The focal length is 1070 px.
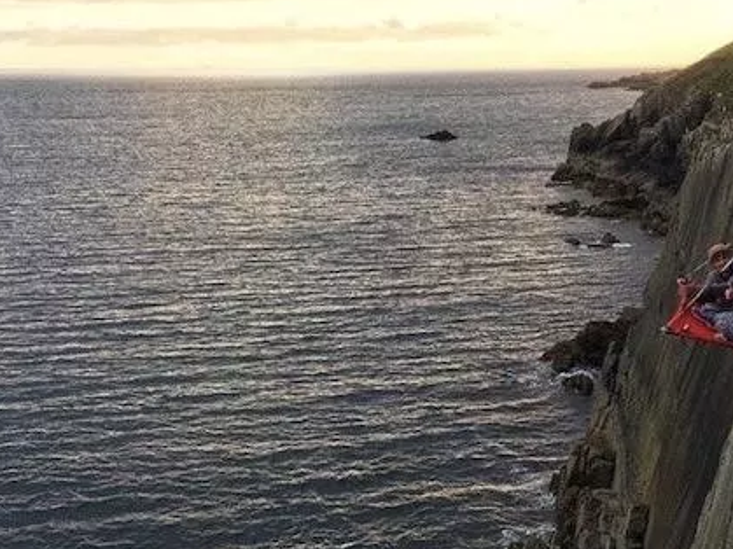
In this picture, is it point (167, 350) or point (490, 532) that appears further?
point (167, 350)

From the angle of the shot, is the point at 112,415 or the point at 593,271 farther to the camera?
the point at 593,271

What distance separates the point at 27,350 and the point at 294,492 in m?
22.5

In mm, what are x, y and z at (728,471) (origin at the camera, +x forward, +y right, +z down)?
(17867, 5863, 3219)

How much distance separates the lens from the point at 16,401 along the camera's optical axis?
51009mm

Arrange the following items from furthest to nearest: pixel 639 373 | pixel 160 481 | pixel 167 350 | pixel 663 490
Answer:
pixel 167 350 > pixel 160 481 > pixel 639 373 > pixel 663 490

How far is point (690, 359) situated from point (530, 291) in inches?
1857

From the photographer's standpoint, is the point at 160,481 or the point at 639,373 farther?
the point at 160,481

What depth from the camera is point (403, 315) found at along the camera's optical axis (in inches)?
2706

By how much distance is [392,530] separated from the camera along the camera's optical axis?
41337 millimetres

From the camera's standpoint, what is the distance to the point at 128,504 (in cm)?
4177

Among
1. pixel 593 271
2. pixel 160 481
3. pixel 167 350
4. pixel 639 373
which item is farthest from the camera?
pixel 593 271

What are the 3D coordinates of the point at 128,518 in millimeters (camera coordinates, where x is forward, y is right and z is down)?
(40834, -9304, 9556)

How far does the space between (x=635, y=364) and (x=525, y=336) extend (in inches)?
1063

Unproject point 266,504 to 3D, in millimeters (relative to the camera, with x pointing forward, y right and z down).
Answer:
(42577, -4027, 9288)

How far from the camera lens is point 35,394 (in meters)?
52.1

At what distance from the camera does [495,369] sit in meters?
59.0

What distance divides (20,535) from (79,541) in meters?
2.31

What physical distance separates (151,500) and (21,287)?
35.1 metres

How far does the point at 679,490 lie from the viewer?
79.3 feet

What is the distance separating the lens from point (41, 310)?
6705 centimetres

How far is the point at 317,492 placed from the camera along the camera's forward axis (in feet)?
144

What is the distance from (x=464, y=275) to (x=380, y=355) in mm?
21691
